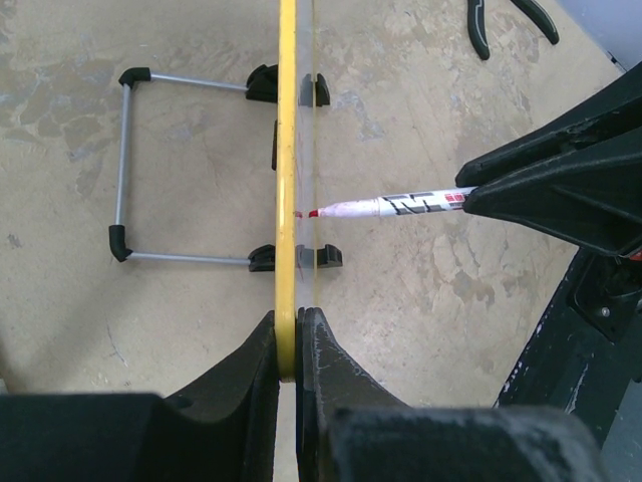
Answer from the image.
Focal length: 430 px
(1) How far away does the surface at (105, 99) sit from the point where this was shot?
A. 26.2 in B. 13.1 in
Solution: B. 13.1 in
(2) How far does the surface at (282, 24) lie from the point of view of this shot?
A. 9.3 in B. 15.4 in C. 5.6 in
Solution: C. 5.6 in
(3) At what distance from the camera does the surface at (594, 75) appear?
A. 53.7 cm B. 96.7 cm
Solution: A. 53.7 cm
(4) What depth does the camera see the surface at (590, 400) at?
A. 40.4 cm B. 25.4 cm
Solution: A. 40.4 cm
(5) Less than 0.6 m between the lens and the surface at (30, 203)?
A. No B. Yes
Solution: B. Yes
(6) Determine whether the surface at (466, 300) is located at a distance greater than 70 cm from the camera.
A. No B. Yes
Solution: A. No
